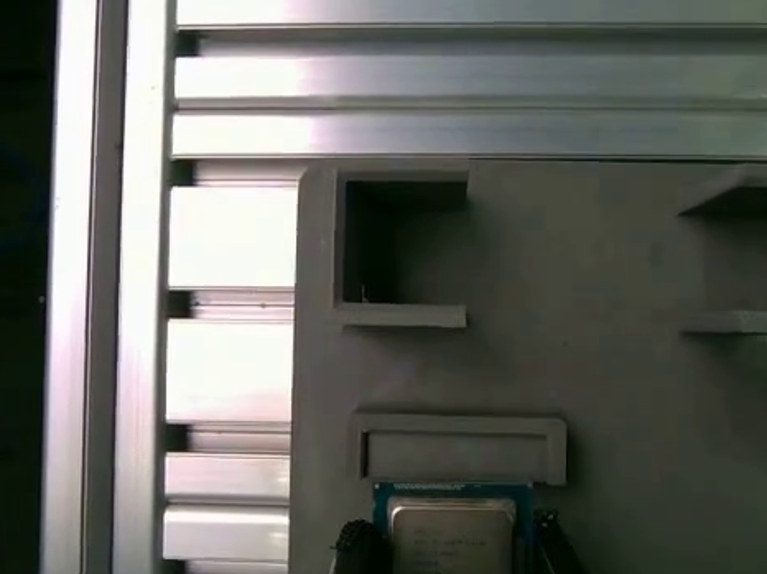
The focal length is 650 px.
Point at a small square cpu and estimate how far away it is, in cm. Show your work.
Location: (456, 536)
Opposite edges: (392, 561), (524, 561)
Apparent size = 524 − 392 = 132 px
True size ≈ 3.0 cm
Depth = focal length × true size / apparent size = 650 × 3.0 / 132 = 14.8 cm
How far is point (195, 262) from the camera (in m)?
0.196
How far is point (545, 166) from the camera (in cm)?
18.6
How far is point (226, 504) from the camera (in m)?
0.194
